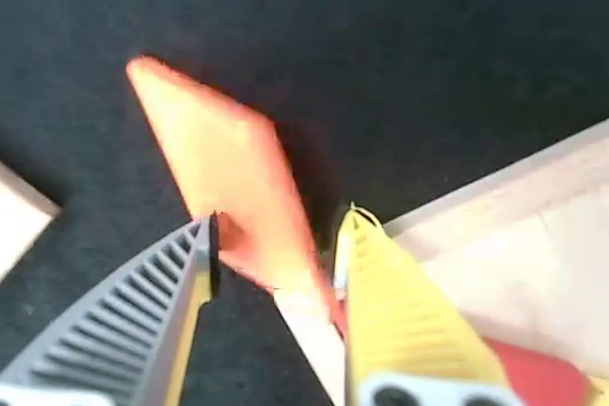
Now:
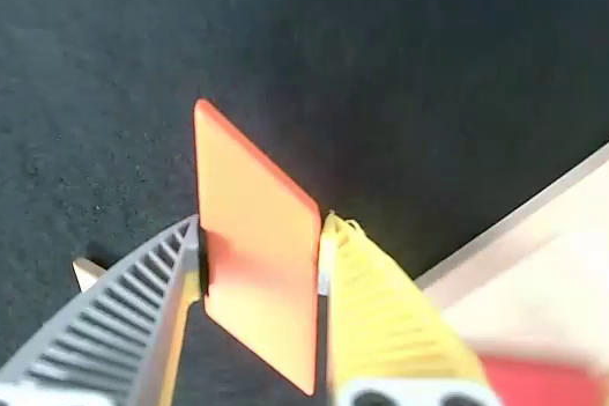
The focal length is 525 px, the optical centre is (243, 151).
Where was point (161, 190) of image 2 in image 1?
[68, 29]
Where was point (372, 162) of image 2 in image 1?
[363, 44]
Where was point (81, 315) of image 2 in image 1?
on the gripper
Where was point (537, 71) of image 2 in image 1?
out of view
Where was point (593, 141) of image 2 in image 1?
out of view
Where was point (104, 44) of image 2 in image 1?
out of view
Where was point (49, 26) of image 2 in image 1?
out of view
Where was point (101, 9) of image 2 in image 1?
out of view
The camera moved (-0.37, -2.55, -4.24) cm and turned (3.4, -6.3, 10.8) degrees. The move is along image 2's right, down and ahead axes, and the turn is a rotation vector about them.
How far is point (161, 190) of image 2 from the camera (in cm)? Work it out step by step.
Match in image 1: (68, 29)
Lens distortion: small
Without the rotation = (68, 29) rotated by (-3.4, 6.3, -10.8) degrees = (115, 93)
Parallax in y = 93 − 190 = -97 px
Pixels from centre = 93 − 151 = -58 px
Depth = (focal length × move down − pixels from centre × move ahead) / parallax = (525 × (-2.55) − (-58) × (-4.24)) / (-97) = (-1338.75 − 245.92) / (-97) = -1584.67 / (-97) = 16.3 cm
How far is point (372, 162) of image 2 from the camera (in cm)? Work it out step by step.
Match in image 1: (363, 44)
Lens distortion: small
Without the rotation = (363, 44) rotated by (-3.4, 6.3, -10.8) degrees = (403, 47)
Parallax in y = 47 − 162 = -115 px
Pixels from centre = 47 − 151 = -104 px
Depth = (focal length × move down − pixels from centre × move ahead) / parallax = (525 × (-2.55) − (-104) × (-4.24)) / (-115) = (-1338.75 − 440.96) / (-115) = -1779.71 / (-115) = 15.5 cm
